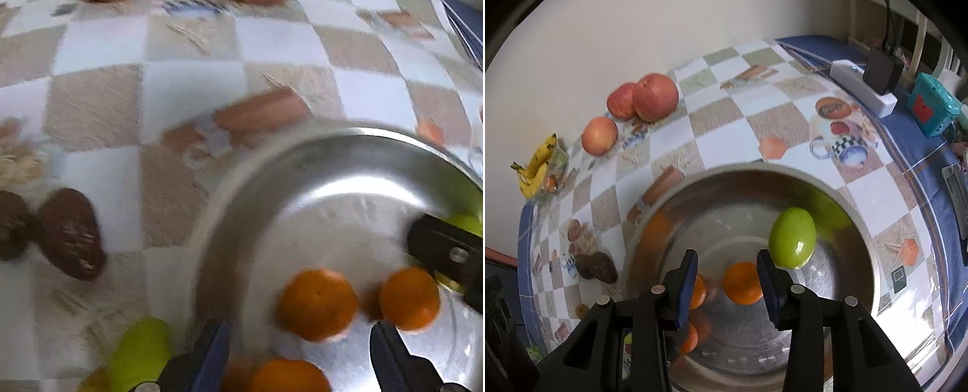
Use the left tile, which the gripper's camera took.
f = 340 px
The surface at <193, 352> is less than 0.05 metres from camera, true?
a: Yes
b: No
b

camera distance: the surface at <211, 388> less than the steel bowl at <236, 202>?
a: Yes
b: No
a

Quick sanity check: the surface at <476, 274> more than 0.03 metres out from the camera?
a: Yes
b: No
a

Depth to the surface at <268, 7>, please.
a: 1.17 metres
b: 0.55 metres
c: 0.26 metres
c

